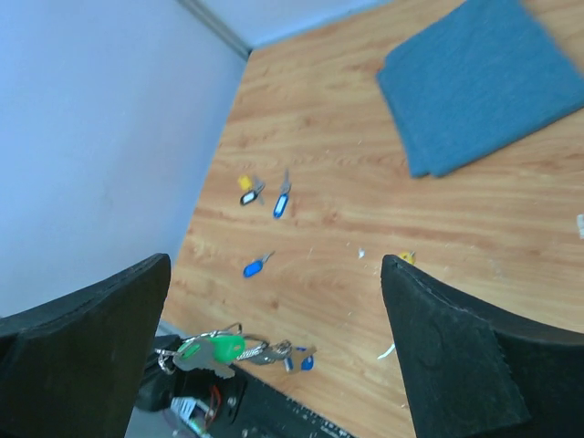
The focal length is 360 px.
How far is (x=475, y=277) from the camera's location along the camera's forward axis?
0.41 m

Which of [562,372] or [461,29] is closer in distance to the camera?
[562,372]

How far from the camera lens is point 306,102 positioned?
72.0 cm

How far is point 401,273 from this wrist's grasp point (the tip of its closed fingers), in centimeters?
5.2

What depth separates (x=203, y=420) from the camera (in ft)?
1.97

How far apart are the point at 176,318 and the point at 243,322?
209 mm

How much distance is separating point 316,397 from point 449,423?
0.44 metres

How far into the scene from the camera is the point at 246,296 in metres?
0.64

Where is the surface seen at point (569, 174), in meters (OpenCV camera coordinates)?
(0.305, -0.046, 0.382)

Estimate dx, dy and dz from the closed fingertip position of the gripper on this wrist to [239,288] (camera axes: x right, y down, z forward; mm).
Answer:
(-86, 114, 509)

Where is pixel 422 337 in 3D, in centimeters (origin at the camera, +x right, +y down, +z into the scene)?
(3.9, 3.6, 10.5)

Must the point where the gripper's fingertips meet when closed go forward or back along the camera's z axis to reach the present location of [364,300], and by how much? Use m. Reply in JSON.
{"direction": "forward", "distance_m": 0.339}

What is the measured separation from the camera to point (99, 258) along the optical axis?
775mm

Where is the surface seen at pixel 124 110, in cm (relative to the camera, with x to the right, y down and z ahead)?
(-36.7, -23.6, 78.6)

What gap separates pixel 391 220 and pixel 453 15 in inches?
12.48

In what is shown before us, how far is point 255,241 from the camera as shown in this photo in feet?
2.21

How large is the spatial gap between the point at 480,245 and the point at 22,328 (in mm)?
443

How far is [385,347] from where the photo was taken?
17.61 inches

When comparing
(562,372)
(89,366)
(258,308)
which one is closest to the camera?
(562,372)

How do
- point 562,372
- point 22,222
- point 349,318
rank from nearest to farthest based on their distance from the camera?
point 562,372 → point 349,318 → point 22,222

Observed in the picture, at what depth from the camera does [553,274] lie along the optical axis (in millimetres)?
361

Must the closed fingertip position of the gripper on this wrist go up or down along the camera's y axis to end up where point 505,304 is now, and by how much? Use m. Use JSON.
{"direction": "down", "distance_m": 0.075}

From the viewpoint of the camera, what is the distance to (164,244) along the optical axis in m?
0.88

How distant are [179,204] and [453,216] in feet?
2.16

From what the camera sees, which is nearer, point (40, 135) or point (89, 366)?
point (89, 366)

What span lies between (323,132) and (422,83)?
191 mm

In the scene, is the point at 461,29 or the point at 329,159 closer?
the point at 461,29
